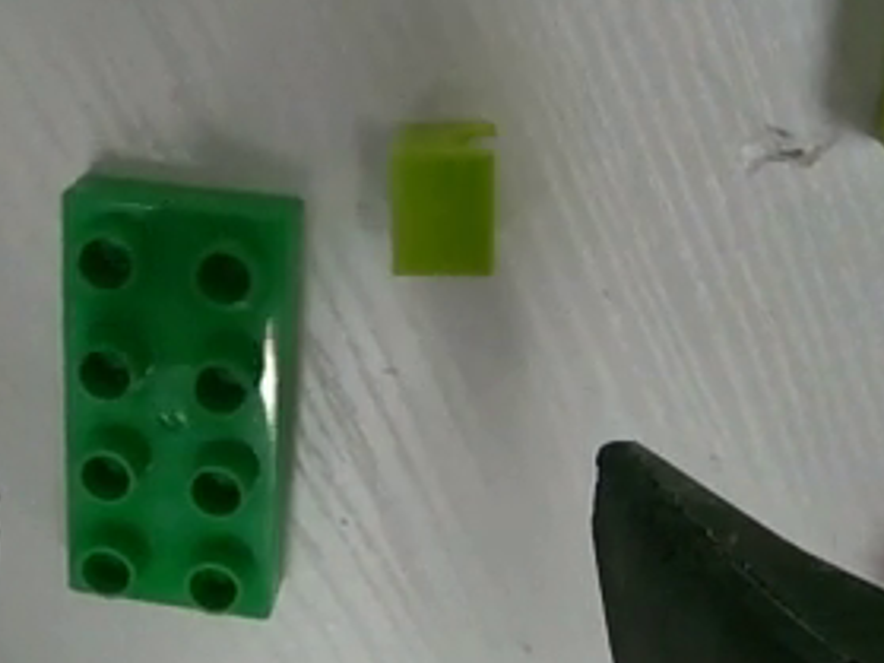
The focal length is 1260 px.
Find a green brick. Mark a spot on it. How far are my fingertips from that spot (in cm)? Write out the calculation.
Where the fingertips would meet: at (291, 472), depth: about 14.9 cm
Green brick: at (179, 271), depth: about 16.7 cm
Ahead = object depth - fingertip depth = 16.7 - 14.9 = 1.8 cm
Right of the fingertips: about -1.6 cm
Down from the fingertips: about -2.4 cm
Straight-line distance = sqrt(ahead^2 + right^2 + down^2) = sqrt(1.8^2 + (-1.6)^2 + (-2.4)^2) = 3.4 cm
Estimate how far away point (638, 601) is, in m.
0.126
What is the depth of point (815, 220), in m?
0.160
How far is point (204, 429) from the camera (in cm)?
17.6
